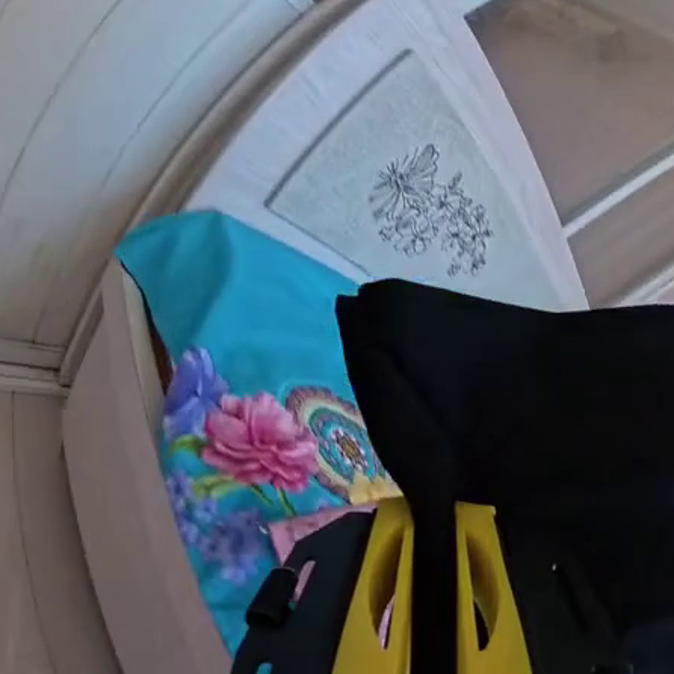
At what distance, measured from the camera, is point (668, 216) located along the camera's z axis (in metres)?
1.759

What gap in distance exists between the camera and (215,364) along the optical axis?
560 mm

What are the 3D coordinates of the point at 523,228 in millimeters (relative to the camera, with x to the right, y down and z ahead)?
(562, -375, 1300)

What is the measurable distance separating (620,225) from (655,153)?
16.45 inches

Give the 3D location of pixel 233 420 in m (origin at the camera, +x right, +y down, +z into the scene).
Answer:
(-0.126, 0.094, 0.512)

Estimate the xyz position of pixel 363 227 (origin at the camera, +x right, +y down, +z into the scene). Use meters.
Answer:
(0.053, -0.255, 1.016)

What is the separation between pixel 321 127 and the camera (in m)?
0.818

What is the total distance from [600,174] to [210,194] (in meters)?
1.318

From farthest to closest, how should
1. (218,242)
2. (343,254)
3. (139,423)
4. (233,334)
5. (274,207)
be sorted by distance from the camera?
(343,254), (274,207), (218,242), (233,334), (139,423)

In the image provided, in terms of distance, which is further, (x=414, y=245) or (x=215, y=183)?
(x=414, y=245)

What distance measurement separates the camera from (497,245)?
129.2 centimetres

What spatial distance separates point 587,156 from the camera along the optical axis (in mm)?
1288

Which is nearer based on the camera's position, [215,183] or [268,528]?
[268,528]

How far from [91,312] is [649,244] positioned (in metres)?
2.368

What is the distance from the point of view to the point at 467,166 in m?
1.037

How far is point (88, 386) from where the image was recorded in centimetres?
76.9

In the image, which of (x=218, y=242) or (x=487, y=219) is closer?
(x=218, y=242)

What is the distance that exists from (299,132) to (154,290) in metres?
0.390

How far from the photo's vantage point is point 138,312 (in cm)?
64.7

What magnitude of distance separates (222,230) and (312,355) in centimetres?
27.4

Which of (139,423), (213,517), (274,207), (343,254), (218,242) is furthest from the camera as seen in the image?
(343,254)

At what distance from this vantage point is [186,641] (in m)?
0.398

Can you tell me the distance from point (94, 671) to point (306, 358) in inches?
27.62
